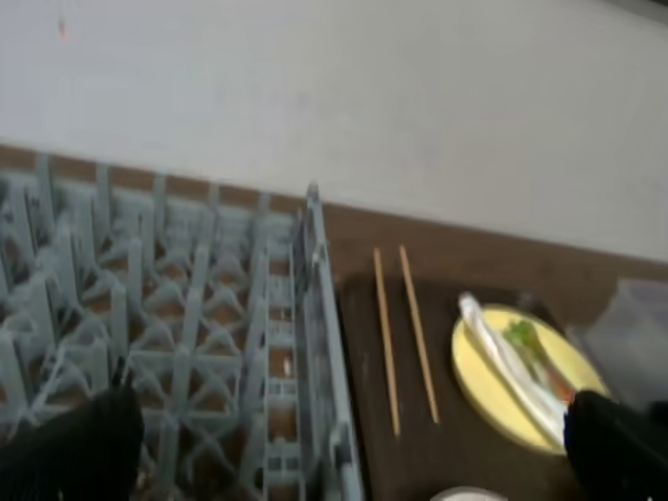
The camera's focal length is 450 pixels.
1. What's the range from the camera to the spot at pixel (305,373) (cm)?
~39.2 cm.
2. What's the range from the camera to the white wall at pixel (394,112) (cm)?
~61.1 cm.
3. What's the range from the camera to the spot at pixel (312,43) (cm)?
~55.0 cm.
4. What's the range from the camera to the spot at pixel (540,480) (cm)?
~40.6 cm.
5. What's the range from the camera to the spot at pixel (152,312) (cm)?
~43.9 cm.
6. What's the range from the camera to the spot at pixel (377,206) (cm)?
~70.0 cm.
